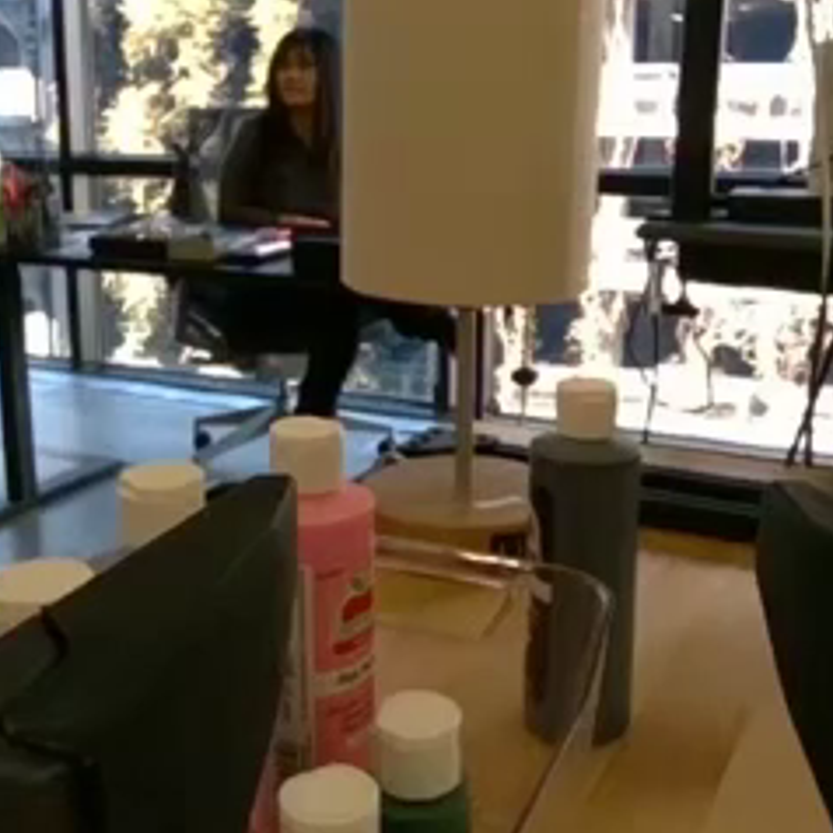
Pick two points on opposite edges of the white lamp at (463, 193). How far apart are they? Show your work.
Actual size ~ 14.7 cm
Edges: (346, 191), (594, 196)
Size in the image = sqrt((594 - 346)**2 + (196 - 191)**2) = 248 px
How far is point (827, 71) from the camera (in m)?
1.51
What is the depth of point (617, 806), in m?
0.47
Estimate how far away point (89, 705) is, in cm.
6.3
